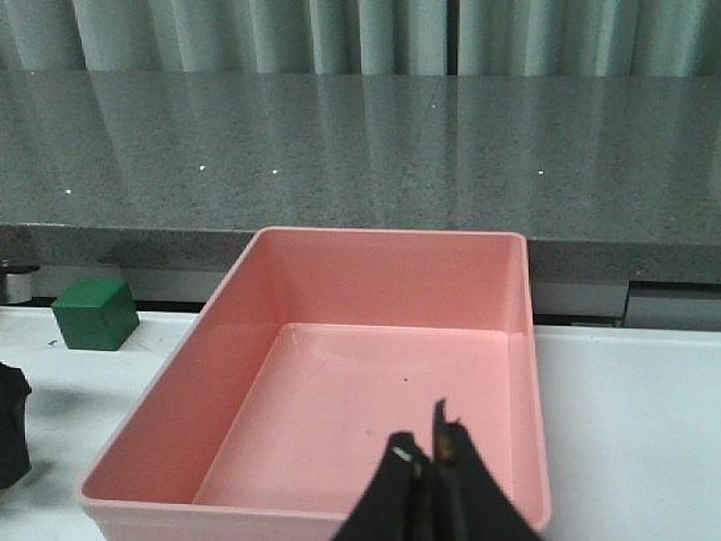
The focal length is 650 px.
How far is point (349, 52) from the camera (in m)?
1.158
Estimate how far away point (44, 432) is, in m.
0.515
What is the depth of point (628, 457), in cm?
47.9
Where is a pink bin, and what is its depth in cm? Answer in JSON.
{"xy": [323, 349], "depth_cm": 59.3}
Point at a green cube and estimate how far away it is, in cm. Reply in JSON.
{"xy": [95, 313], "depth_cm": 58.2}
